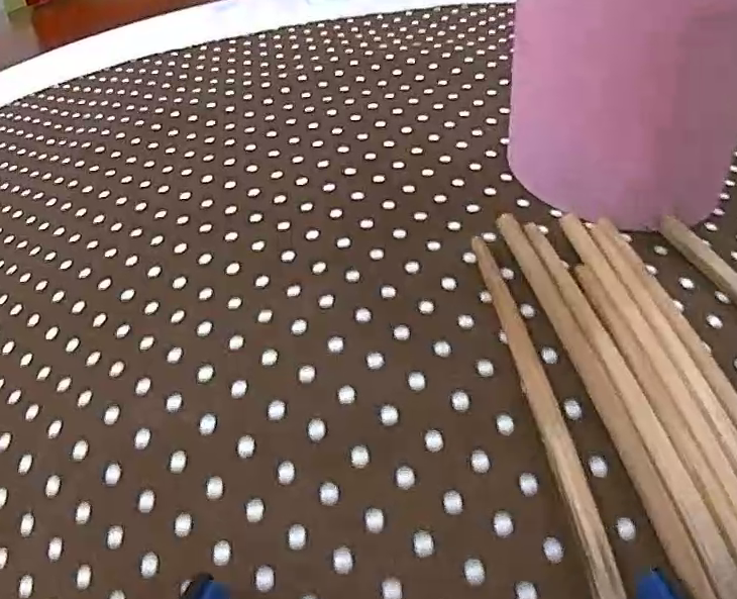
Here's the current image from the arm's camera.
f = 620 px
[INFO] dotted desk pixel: column 120, row 346
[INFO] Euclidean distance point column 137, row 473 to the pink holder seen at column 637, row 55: 16.7 centimetres.
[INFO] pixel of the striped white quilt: No striped white quilt in this image.
